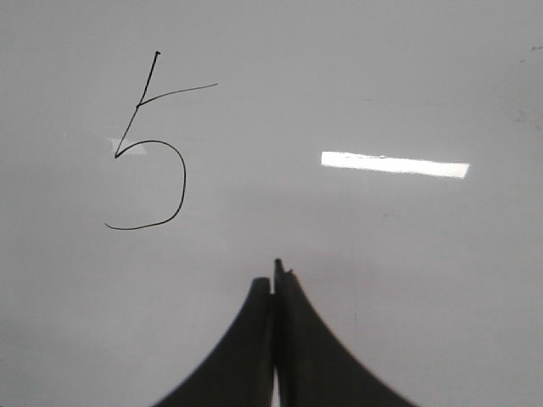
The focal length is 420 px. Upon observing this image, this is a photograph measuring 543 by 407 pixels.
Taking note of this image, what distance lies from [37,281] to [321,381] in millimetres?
450

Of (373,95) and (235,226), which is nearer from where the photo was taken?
(373,95)

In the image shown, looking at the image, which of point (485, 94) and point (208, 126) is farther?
point (208, 126)

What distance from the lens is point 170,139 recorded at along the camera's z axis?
16.03 inches

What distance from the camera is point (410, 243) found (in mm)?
363

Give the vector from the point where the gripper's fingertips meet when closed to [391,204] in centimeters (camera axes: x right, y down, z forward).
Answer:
(10.4, -2.2, 25.0)

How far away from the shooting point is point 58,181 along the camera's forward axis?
0.431 meters

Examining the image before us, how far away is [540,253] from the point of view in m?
0.343

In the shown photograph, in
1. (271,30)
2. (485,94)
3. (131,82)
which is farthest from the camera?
(131,82)

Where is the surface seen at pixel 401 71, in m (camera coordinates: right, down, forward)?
(0.116, -0.106, 0.365)

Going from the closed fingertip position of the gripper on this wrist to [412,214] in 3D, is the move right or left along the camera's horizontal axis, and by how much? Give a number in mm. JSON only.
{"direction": "right", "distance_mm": 122}

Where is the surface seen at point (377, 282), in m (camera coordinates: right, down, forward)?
(0.096, 0.078, 0.369)

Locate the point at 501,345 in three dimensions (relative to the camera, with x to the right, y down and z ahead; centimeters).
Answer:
(19.2, 12.5, 34.8)

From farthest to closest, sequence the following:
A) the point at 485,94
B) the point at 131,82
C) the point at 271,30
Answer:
1. the point at 131,82
2. the point at 271,30
3. the point at 485,94

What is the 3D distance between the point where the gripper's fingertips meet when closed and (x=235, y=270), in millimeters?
283

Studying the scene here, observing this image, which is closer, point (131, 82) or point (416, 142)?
point (416, 142)

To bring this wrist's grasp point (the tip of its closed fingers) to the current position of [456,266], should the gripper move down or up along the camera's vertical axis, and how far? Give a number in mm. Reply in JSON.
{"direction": "down", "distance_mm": 30}

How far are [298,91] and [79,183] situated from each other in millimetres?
239

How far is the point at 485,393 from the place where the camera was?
1.151 ft

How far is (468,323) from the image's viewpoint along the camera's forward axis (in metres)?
0.353

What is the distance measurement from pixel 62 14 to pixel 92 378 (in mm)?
371

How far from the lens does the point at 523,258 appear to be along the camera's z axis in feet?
1.134

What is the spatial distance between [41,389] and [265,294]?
0.452m

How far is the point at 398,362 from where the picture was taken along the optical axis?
1.199ft

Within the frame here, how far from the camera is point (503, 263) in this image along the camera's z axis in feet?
1.143

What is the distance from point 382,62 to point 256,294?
1.045ft

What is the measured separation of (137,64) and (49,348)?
30.4 centimetres
